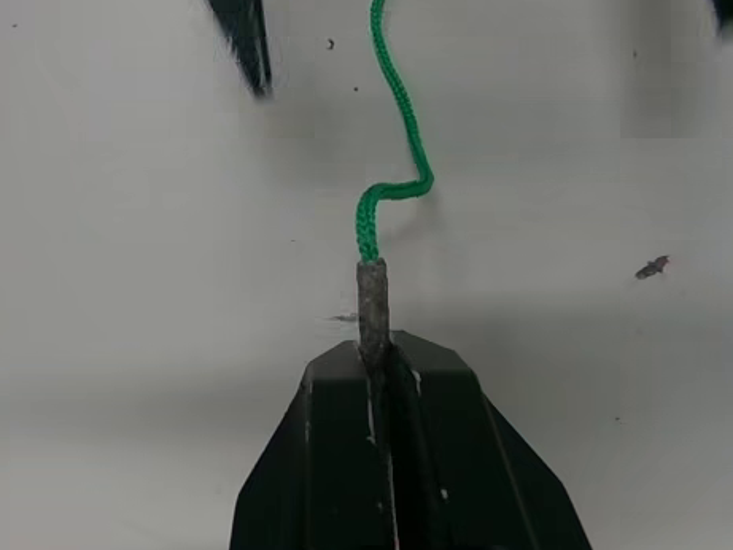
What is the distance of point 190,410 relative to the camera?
0.394ft

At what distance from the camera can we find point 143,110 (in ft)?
0.444

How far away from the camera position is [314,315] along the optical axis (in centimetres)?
12.4

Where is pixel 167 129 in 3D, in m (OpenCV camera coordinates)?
(-0.043, -0.032, 0.134)

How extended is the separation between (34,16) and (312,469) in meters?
0.133

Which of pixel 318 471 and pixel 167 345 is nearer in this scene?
pixel 318 471

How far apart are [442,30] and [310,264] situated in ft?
0.191

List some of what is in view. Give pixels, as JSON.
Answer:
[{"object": "lace", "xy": [401, 96]}]

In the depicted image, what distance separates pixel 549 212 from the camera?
130 mm

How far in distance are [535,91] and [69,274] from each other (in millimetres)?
106

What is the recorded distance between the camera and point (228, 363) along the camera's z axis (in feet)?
0.401

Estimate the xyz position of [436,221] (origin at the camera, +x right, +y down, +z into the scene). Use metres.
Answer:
(0.014, -0.011, 0.129)

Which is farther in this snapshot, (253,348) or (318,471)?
(253,348)

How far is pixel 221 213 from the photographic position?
130mm

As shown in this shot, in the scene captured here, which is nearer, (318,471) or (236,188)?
(318,471)

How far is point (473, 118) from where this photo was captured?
13.4 cm

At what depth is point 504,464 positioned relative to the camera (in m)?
0.067
